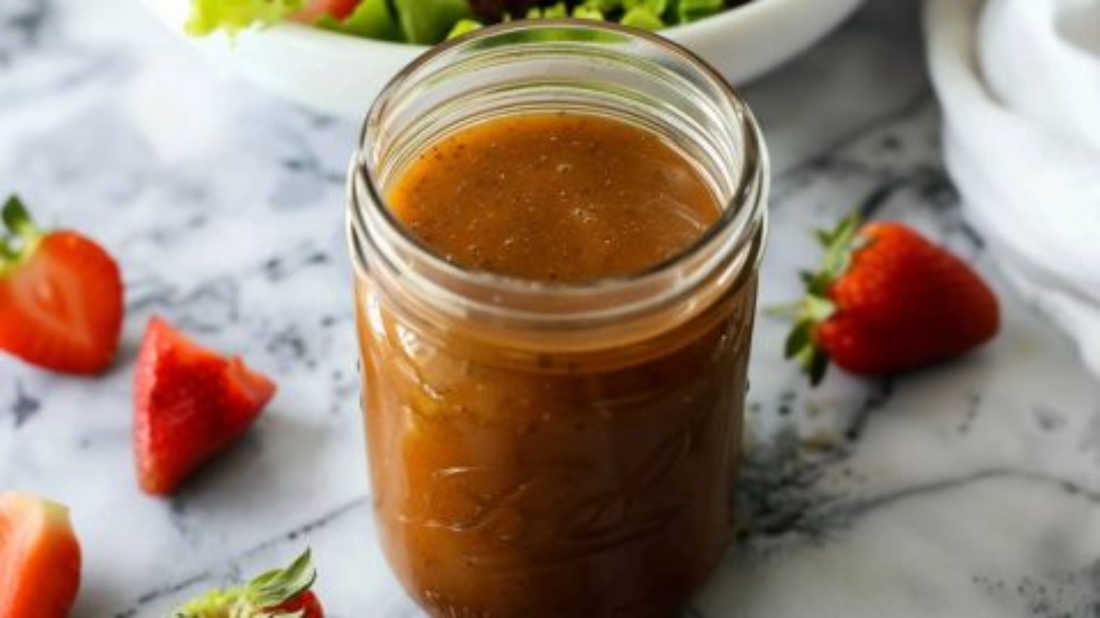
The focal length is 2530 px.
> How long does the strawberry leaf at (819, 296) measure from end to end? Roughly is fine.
3 centimeters, roughly.
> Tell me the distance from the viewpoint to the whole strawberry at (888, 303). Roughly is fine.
Maybe 51 centimeters.
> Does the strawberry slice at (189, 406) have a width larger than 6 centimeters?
No
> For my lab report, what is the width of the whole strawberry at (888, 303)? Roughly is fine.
Looks like 3 centimeters.
